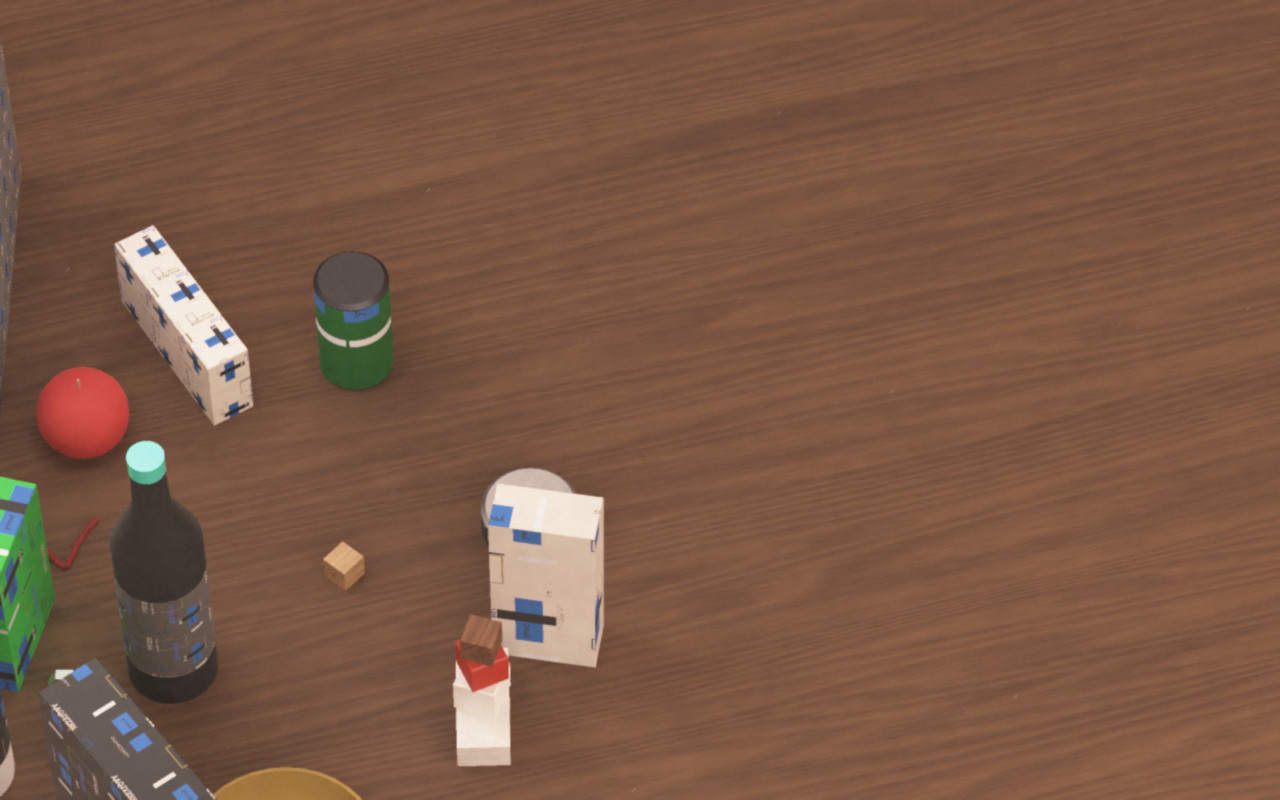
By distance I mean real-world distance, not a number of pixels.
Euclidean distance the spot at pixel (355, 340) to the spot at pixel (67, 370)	0.25 meters
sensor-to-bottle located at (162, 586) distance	3.83 meters
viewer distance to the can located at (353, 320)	4.08 meters
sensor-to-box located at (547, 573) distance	3.89 meters
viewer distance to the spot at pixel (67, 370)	4.10 meters
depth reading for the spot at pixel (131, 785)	3.56 meters
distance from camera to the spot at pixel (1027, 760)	3.94 meters
